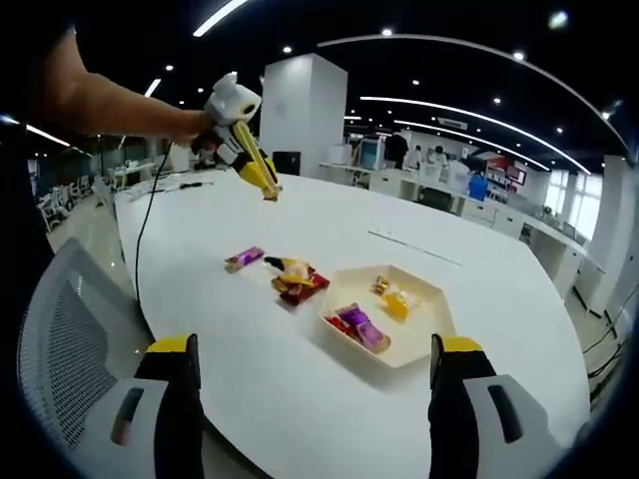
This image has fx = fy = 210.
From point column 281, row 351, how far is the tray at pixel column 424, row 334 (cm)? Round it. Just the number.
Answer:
20
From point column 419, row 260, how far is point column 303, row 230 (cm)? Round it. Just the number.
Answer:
32
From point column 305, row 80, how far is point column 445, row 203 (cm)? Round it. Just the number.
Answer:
280
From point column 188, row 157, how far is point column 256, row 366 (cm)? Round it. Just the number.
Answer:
645
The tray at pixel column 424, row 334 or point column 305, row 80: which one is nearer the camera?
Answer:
tray at pixel column 424, row 334
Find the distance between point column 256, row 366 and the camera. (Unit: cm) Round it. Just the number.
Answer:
21
